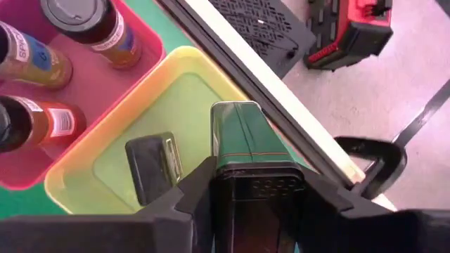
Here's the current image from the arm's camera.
- Would it be wrong to say the part of the magenta bin at <100, 85> is in the right half of the picture?
A) no
B) yes
- B) yes
- Does hugging the left side of the frame give less or more clearance from the yellow bin at <88, 183> than hugging the right side?
A) more
B) less
- B) less
- To tow the magenta bin at <100, 85> toward the nearer side edge of the picture, do you pull it right?
A) yes
B) no
- B) no
- Is more or less of the yellow bin at <88, 183> found on the photo's right half than on its left half?
A) less
B) more
- A) less
